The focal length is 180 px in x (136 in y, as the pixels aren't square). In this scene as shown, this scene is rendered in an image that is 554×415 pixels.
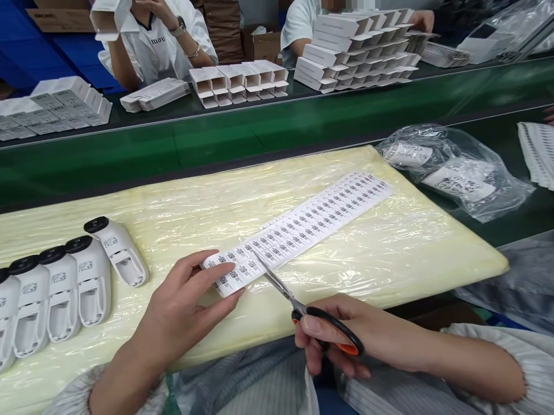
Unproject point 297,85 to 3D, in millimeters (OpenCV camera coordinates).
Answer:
(74, -628, 696)

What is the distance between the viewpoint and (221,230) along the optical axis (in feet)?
0.96

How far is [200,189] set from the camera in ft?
1.08

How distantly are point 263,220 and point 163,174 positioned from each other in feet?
0.89

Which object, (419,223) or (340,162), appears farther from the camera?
(340,162)

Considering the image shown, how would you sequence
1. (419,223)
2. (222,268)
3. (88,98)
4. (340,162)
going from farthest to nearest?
(88,98) > (340,162) > (419,223) > (222,268)

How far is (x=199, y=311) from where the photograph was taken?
0.597 feet

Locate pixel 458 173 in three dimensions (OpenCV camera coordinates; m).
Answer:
(0.323, -0.082, 0.364)

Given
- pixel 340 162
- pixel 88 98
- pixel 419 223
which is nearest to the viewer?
pixel 419 223

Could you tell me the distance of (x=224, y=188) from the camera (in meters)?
0.34

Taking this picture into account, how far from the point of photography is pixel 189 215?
0.30m

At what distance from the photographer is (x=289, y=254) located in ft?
0.85

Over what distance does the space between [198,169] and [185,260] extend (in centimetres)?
29.3

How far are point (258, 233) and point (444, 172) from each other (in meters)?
0.38

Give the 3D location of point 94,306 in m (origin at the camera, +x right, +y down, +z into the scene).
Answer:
(-0.240, 0.174, 0.211)

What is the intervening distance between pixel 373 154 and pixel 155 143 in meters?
0.53

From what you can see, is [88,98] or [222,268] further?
[88,98]

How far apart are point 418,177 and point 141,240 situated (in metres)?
0.56

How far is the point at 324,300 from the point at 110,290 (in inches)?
11.27

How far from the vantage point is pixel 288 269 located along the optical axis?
0.876 ft

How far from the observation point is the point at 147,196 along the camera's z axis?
1.022ft

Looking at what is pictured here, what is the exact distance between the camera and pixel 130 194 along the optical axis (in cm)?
31.3
